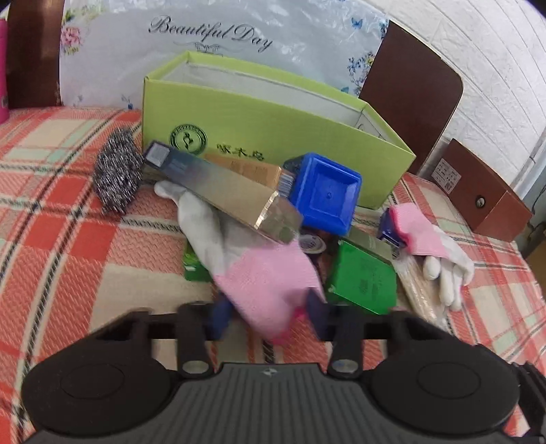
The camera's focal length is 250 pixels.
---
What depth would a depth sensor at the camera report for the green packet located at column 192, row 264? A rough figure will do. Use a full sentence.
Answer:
From the lens, the green packet located at column 192, row 264 is about 6 inches away.
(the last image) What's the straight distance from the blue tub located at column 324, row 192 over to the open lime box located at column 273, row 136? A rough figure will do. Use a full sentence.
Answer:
The actual distance between the blue tub located at column 324, row 192 and the open lime box located at column 273, row 136 is close to 3 inches.
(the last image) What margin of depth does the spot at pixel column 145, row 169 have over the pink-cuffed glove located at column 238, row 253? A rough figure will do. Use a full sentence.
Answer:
Relative to the pink-cuffed glove located at column 238, row 253, the spot at pixel column 145, row 169 is further back by 3 inches.
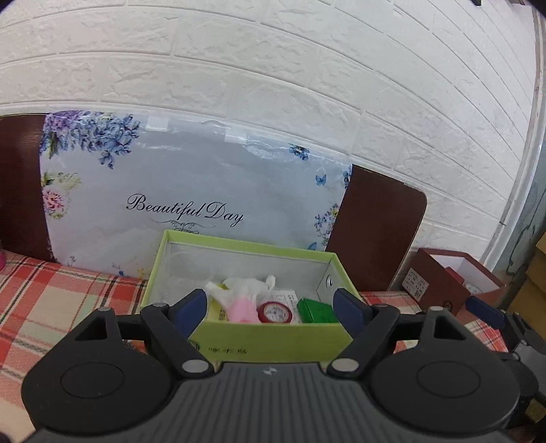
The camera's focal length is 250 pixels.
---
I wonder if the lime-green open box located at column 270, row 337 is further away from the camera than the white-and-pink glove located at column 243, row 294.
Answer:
No
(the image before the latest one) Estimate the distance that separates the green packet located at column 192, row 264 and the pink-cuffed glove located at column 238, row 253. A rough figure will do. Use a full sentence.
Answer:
distance from the green packet located at column 192, row 264 to the pink-cuffed glove located at column 238, row 253 is roughly 1 inch
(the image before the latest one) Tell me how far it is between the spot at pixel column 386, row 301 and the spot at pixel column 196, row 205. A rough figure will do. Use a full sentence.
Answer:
Between the spot at pixel column 386, row 301 and the spot at pixel column 196, row 205, the distance is 6 inches.
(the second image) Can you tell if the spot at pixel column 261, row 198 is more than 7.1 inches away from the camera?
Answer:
Yes
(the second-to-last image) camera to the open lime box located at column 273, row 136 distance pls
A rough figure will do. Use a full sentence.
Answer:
In camera coordinates, the open lime box located at column 273, row 136 has a depth of 9 inches.
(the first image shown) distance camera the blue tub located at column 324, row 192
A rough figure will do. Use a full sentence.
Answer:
From where the picture was taken, the blue tub located at column 324, row 192 is about 7 inches away.
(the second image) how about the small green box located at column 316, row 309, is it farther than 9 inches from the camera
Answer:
Yes
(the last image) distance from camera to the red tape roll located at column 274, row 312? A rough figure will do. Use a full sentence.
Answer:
The red tape roll located at column 274, row 312 lies at roughly 13 inches from the camera.
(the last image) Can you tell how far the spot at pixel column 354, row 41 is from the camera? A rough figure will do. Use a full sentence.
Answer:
The camera depth at the spot at pixel column 354, row 41 is 12 inches.
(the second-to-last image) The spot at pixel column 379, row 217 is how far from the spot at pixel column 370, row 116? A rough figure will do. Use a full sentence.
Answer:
The estimated distance from the spot at pixel column 379, row 217 to the spot at pixel column 370, row 116 is 6 inches.
